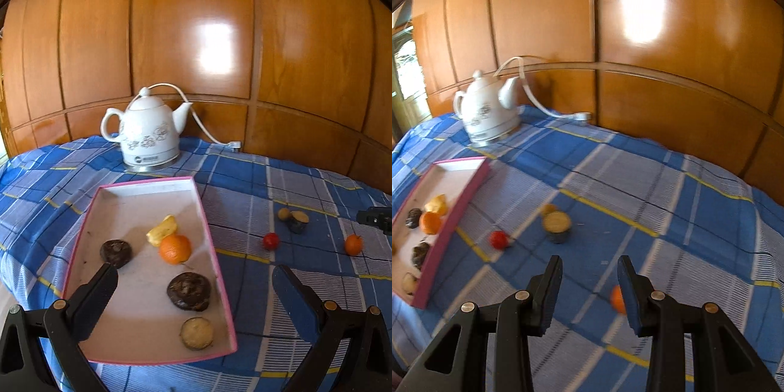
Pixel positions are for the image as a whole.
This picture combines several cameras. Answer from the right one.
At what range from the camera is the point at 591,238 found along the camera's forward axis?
0.768 ft

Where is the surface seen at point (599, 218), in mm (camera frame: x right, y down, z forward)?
(17, 31, 254)

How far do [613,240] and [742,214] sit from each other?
0.240 meters

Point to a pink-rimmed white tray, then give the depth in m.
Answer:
(473, 184), 0.281 m

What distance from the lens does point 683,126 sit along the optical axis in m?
0.338

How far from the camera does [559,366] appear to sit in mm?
125

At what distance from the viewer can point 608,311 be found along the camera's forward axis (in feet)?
0.558

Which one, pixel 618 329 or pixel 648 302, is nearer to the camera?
pixel 648 302

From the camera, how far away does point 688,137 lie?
34.8cm

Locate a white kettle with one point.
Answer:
[488,109]

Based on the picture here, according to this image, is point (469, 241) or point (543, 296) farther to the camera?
point (469, 241)

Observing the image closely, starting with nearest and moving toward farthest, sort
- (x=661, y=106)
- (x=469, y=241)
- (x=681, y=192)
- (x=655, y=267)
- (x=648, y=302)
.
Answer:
(x=648, y=302), (x=655, y=267), (x=469, y=241), (x=681, y=192), (x=661, y=106)

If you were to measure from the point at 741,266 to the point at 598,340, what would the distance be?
0.730 feet

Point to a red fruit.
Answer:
[498, 239]

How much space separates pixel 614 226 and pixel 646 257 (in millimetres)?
60

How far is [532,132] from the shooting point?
429 millimetres

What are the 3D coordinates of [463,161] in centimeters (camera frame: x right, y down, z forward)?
(-26.1, -7.7, 32.3)

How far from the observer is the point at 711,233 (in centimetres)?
22.8

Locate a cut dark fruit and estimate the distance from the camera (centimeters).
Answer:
[557,226], 21.8 centimeters

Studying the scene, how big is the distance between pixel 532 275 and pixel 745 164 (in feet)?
1.501

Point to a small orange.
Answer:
[617,298]

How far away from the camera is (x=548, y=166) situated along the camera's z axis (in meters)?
0.330
